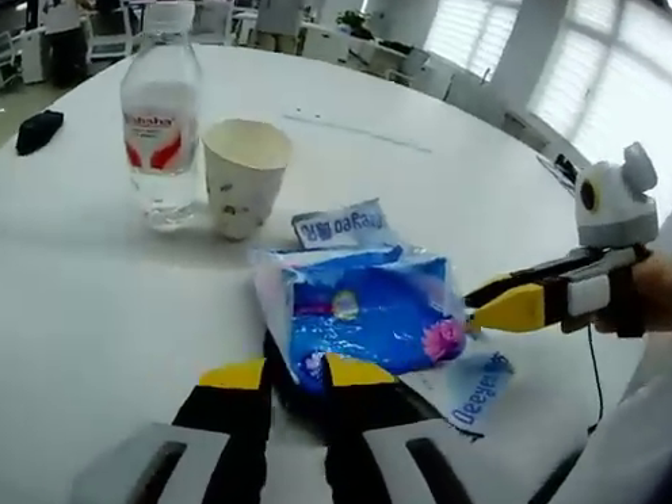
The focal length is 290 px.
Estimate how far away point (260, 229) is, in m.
0.254
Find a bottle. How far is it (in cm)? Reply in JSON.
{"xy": [161, 130], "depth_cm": 15.9}
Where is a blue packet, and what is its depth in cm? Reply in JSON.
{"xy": [367, 315], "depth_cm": 17.0}
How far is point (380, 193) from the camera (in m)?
0.343
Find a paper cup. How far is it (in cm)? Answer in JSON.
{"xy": [241, 176], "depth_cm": 18.3}
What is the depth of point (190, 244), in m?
0.224
